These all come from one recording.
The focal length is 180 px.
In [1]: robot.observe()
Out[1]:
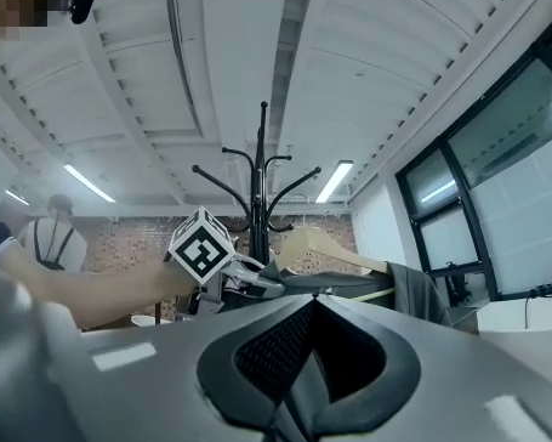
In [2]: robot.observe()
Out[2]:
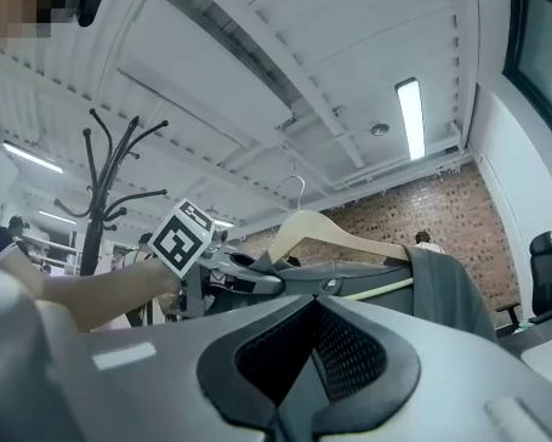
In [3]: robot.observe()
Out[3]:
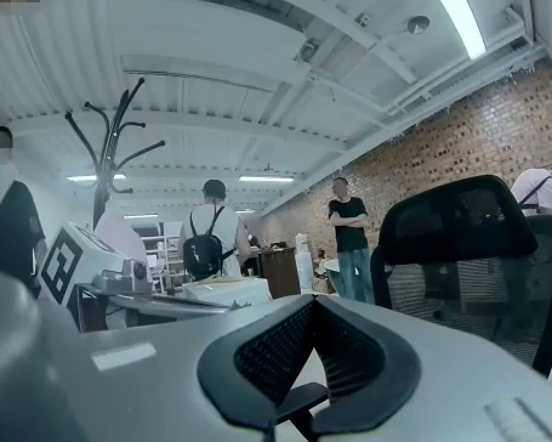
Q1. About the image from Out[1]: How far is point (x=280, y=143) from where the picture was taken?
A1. That's 205 cm.

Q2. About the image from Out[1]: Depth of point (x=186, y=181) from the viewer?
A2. Looks like 314 cm.

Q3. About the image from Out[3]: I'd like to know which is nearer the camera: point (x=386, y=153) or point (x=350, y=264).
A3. Point (x=350, y=264), by the look of it.

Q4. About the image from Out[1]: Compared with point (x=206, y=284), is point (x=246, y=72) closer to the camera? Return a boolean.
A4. false

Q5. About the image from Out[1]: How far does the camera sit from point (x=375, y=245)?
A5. I'd say 280 cm.

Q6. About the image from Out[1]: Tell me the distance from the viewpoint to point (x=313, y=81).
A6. Estimated at 145 cm.

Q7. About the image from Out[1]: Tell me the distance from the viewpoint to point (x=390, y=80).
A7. I'd say 129 cm.

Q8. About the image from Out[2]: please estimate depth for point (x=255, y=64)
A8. It's about 121 cm away.

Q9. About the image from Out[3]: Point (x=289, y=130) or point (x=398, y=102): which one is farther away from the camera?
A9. Point (x=289, y=130) is further away.

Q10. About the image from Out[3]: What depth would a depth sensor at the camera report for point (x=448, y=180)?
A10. Maybe 155 cm.

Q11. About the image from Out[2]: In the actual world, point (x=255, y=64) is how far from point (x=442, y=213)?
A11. About 278 cm apart.

